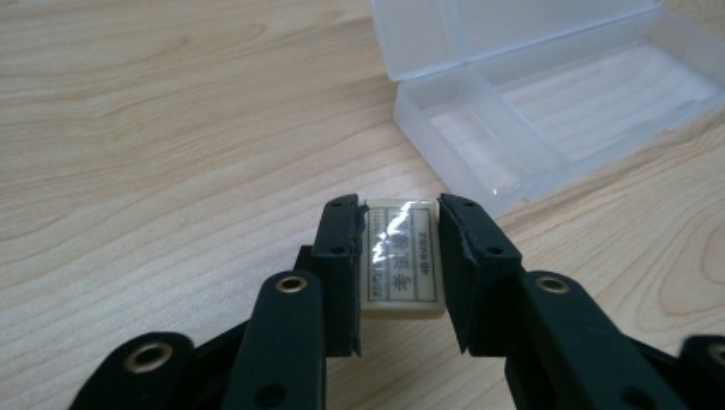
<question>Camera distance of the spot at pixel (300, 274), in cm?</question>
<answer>~7.4 centimeters</answer>
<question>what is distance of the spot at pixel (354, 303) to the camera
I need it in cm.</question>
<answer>~7.9 centimeters</answer>
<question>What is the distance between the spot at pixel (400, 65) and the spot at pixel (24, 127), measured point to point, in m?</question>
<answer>~0.163 meters</answer>
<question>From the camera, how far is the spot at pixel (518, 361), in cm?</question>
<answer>~7.1 centimeters</answer>
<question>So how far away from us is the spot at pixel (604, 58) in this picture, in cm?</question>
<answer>~23.6 centimeters</answer>
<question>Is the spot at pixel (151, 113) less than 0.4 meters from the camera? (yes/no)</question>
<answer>yes</answer>
